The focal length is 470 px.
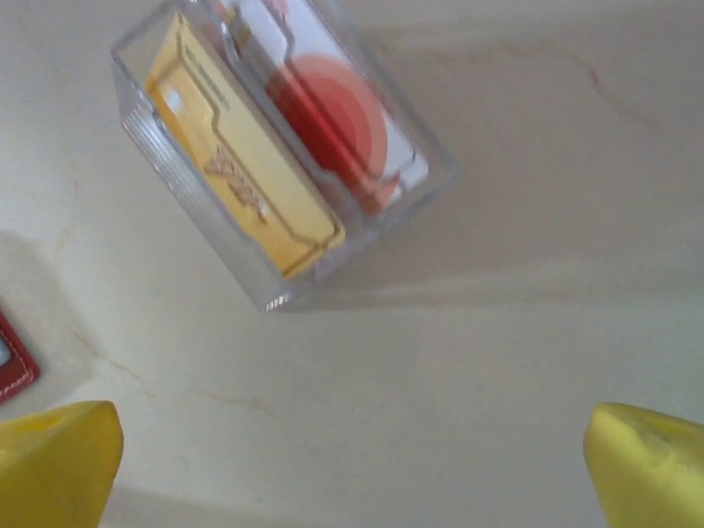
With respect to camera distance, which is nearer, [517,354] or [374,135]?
[374,135]

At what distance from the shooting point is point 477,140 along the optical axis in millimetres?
208

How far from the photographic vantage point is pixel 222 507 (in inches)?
7.93

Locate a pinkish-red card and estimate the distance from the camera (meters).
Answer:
(340, 121), 0.150 meters

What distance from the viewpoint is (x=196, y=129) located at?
166 mm

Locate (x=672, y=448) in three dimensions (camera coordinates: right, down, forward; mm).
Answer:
(49, 28, 72)

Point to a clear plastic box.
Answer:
(279, 150)

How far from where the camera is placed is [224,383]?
0.201 meters

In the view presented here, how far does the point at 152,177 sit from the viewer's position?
19.7 centimetres

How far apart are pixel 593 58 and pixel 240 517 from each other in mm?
258

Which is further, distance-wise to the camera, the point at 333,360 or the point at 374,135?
the point at 333,360

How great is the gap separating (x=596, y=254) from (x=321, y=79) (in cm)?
14.8

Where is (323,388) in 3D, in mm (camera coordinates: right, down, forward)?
(-12, 54, 204)

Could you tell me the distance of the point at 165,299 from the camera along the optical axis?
19.8cm

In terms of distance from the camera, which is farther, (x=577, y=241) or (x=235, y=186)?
(x=577, y=241)

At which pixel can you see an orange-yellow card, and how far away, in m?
(243,175), 0.162 m

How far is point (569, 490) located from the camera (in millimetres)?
215

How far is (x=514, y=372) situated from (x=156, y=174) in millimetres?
179

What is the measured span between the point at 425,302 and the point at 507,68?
0.111 metres

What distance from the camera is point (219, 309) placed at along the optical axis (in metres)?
0.200
